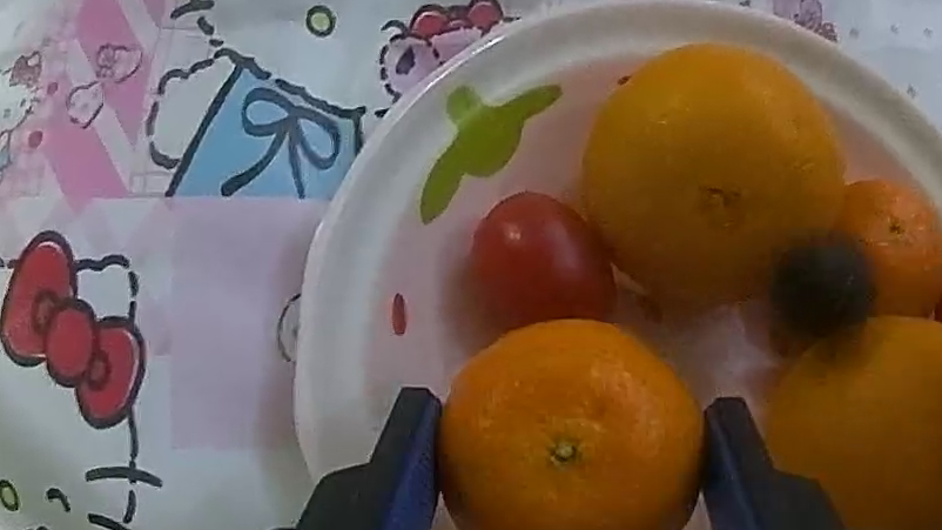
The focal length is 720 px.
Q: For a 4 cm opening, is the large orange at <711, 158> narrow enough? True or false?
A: false
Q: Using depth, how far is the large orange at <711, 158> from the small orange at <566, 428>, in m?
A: 0.072
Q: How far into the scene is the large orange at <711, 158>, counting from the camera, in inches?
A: 6.0
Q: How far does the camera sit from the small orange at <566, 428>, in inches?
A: 4.1
